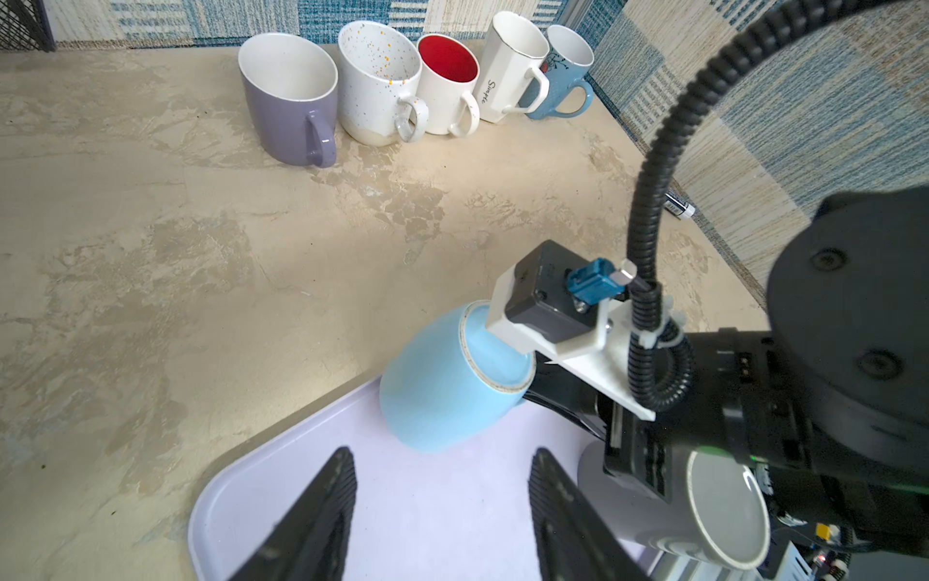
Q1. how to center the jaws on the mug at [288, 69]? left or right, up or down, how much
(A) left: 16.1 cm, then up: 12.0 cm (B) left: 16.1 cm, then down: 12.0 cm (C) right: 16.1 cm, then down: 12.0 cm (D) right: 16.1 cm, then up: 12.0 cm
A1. (A) left: 16.1 cm, then up: 12.0 cm

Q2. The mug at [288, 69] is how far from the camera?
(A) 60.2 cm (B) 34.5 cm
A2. (B) 34.5 cm

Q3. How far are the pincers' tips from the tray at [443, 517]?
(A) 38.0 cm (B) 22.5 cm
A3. (B) 22.5 cm

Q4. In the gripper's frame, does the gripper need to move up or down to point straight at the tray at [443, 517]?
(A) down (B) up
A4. (A) down

